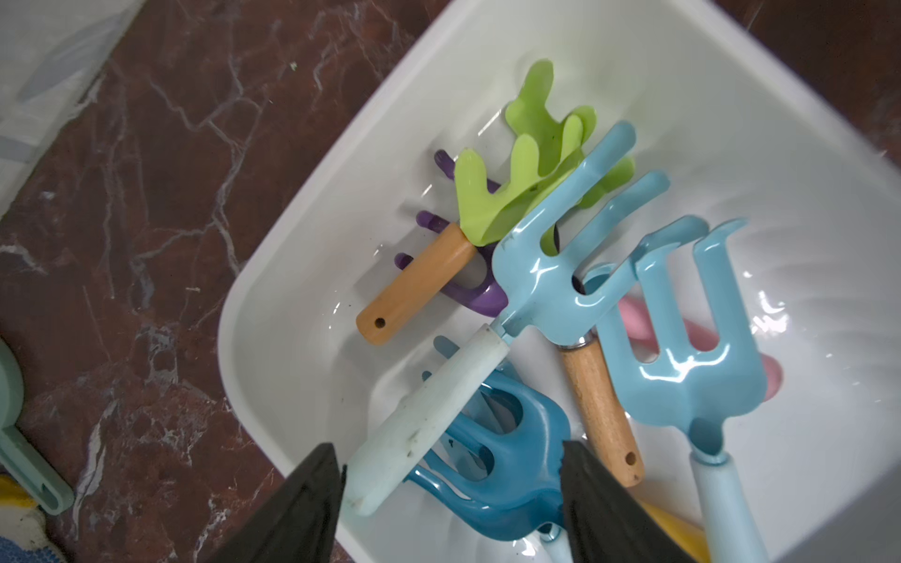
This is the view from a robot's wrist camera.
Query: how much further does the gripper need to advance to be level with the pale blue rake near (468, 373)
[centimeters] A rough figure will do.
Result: 5
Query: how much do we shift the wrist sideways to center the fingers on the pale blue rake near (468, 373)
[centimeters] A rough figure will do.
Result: right by 1
